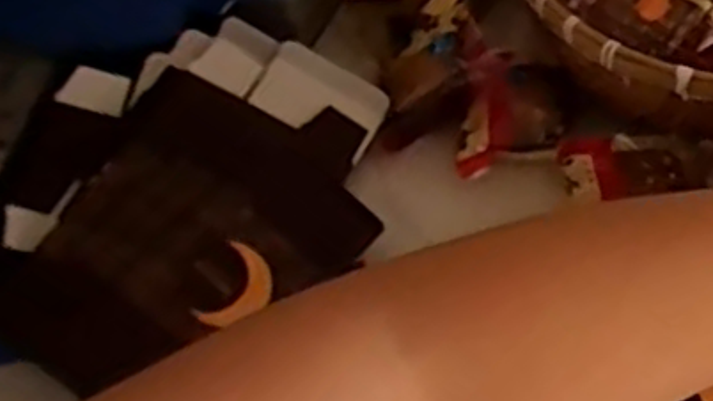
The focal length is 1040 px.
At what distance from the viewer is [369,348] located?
317mm

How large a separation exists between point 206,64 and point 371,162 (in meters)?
0.13

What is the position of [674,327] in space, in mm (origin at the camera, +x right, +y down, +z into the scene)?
(106, 42, 339)

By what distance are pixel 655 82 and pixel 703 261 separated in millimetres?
291

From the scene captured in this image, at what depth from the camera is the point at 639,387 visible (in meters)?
0.34

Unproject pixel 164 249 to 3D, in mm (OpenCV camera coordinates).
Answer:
(-109, 27, 622)

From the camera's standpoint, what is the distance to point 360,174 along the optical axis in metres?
0.72

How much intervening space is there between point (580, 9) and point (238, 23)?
250mm

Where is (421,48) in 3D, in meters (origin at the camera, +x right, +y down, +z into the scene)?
(0.046, -0.106, 0.726)

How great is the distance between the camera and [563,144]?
2.215 ft

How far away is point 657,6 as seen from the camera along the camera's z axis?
2.022 feet

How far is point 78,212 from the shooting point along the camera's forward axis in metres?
0.67

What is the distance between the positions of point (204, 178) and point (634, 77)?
270mm

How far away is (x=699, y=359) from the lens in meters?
0.35

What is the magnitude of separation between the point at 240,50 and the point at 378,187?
0.14 meters

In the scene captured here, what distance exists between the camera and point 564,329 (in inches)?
13.03

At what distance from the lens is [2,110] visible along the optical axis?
2.616 feet

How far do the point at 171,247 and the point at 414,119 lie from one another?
0.19m
